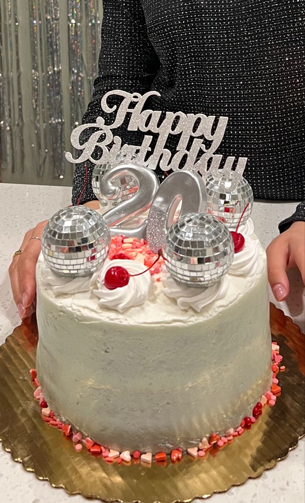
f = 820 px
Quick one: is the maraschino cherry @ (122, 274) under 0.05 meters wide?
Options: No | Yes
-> Yes
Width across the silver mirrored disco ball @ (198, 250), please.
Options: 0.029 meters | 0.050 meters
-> 0.050 meters
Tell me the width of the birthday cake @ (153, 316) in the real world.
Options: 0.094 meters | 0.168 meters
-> 0.168 meters
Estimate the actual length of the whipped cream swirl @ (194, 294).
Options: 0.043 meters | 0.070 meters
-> 0.043 meters
